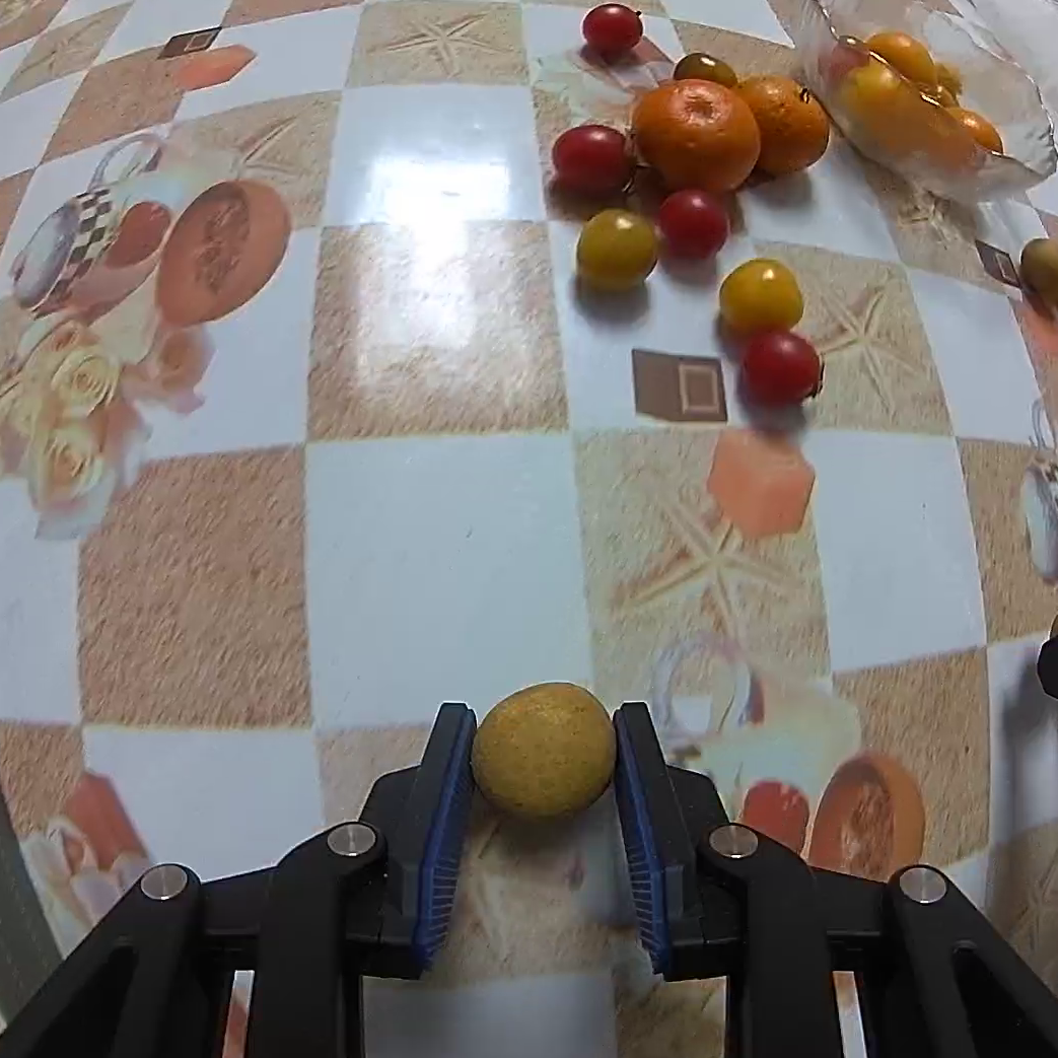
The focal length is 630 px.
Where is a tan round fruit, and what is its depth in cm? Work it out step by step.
Position in the image: (547, 749)
Endpoints: (543, 684), (543, 818)
Apparent span = 818 - 684 = 134 px
True span: about 2.5 cm
Depth = focal length * true span / apparent span = 630 * 2.5 / 134 = 11.8 cm
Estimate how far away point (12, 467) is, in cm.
12.7
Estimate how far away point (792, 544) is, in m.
0.153
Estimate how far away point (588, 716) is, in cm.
11.3
